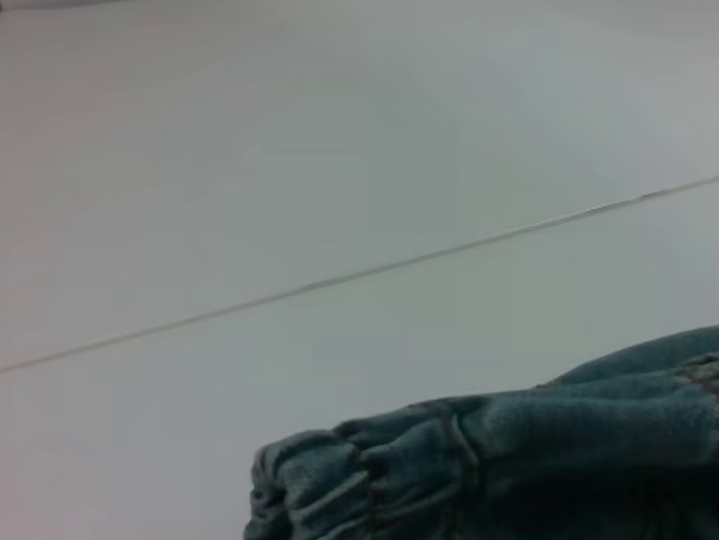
<question>Please determine how far apart pixel [8, 509] and pixel [145, 205] are.
1: 0.483m 2: 0.224m</question>
<answer>2: 0.224m</answer>
<question>Can you see whether pixel [203, 85] or pixel [339, 319] is farther from the camera?
1: pixel [203, 85] 2: pixel [339, 319]</question>
<answer>1: pixel [203, 85]</answer>
<question>Please determine how far apart pixel [337, 223] and pixel [339, 319] are.
1: 0.089m 2: 0.429m 3: 0.196m</question>
<answer>1: 0.089m</answer>
<question>the camera and pixel [145, 205] less than 0.69m apart?
1: Yes 2: No</question>
<answer>1: Yes</answer>
<question>camera to pixel [72, 42] longer than camera to pixel [283, 166]?
1: Yes 2: No</question>
<answer>1: Yes</answer>
